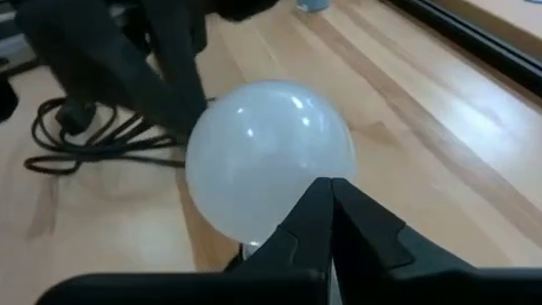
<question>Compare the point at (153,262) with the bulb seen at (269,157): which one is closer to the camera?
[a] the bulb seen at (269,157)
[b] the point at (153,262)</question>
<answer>a</answer>
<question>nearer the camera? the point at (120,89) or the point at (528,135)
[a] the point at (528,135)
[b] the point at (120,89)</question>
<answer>b</answer>
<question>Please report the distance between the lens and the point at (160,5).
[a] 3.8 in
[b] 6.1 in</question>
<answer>b</answer>
